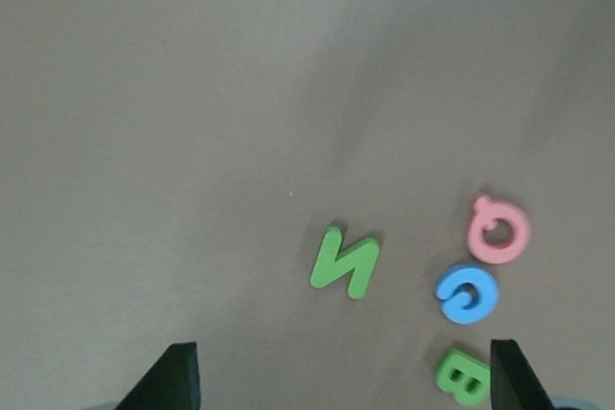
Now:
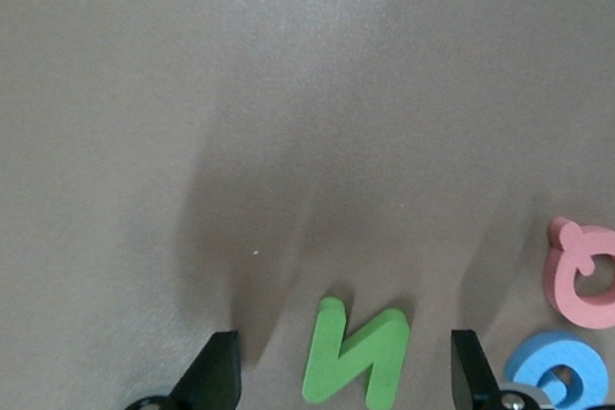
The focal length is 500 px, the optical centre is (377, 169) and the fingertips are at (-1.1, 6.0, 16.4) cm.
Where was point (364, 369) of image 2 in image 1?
[349, 271]
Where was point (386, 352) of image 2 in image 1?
[363, 262]
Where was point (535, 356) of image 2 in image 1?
[453, 276]
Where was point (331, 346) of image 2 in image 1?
[331, 255]
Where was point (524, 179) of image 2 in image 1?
[460, 167]
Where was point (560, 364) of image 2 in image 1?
[467, 282]
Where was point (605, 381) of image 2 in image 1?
[496, 296]
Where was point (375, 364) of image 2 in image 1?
[355, 268]
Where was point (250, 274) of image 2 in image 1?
[286, 206]
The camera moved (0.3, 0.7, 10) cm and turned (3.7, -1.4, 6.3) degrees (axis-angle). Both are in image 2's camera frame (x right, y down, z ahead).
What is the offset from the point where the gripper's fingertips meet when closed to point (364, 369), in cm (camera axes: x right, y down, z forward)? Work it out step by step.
Same point in image 1: (349, 271)
Lens distortion: small
Without the rotation = (349, 271) rotated by (-3.7, 1.4, -6.3) degrees = (374, 307)
Shift in y = 307 - 369 = -62 px
Pixels from centre = 307 - 169 = 138 px
Depth = (focal length · move down - pixels from centre · move ahead) / shift = (500 · 0.7 - 138 · 10) / (-62) = (350 - 1380) / (-62) = -1030 / (-62) = 16.6 cm
Right of the camera = (x - centre x) · depth / focal length = (364 - 377) · 16.6 / 500 = -0.4 cm
Down from the camera = (y - centre y) · depth / focal length = (369 - 169) · 16.6 / 500 = 6.6 cm
From the fingertips = (right, down, depth) - fingertips = (-0.4, 6.6, 16.6) - (-1.1, 6.0, 16.4) = (0.7, 0.6, 0.2) cm
Would the fingertips close on that exact spot? yes
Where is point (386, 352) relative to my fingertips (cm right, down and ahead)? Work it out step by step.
Same point in image 1: (363, 262)
Lens distortion: small
Without the rotation = (363, 262) rotated by (-3.7, 1.4, -6.3) degrees = (387, 296)
Shift in y = 296 - 352 = -56 px
Pixels from centre = 296 - 169 = 127 px
Depth = (focal length · move down - pixels from centre · move ahead) / shift = (500 · 0.7 - 127 · 10) / (-56) = (350 - 1270) / (-56) = -920 / (-56) = 16.4 cm
Right of the camera = (x - centre x) · depth / focal length = (386 - 377) · 16.4 / 500 = 0.3 cm
Down from the camera = (y - centre y) · depth / focal length = (352 - 169) · 16.4 / 500 = 6.0 cm
From the fingertips = (right, down, depth) - fingertips = (0.3, 6.0, 16.4) - (-1.1, 6.0, 16.4) = (1.4, 0.0, 0.0) cm
Would the fingertips close on that exact spot? yes
